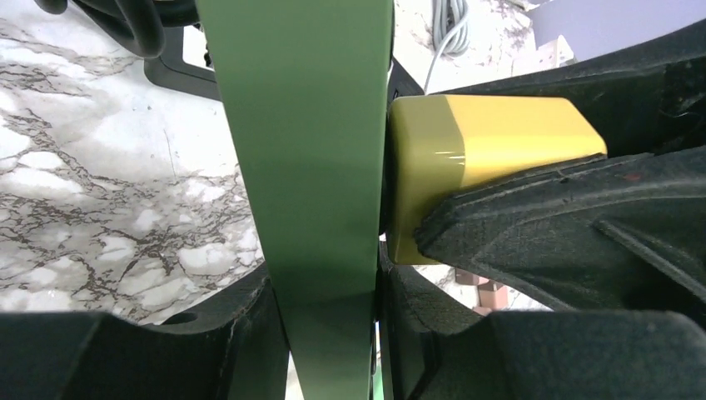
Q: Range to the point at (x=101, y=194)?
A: ~21.5 cm
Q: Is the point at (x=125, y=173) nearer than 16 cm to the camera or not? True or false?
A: false
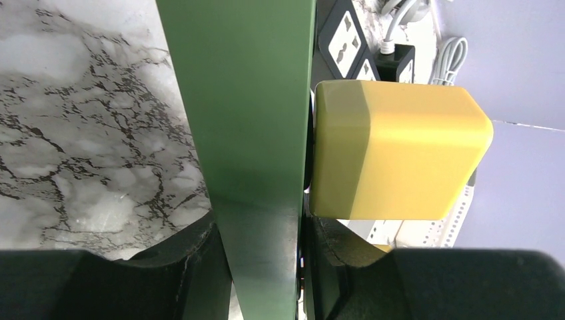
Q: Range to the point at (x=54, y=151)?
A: ~11.7 cm
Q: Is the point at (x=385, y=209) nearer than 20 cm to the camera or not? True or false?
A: true
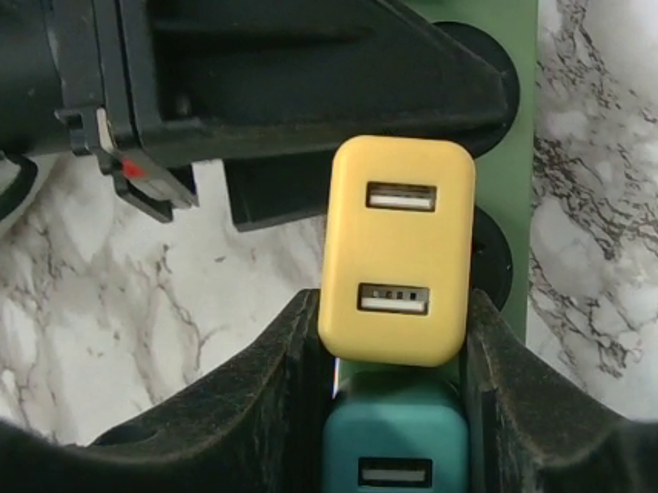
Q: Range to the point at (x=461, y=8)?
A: ~16.5 cm
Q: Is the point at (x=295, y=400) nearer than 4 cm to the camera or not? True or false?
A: false
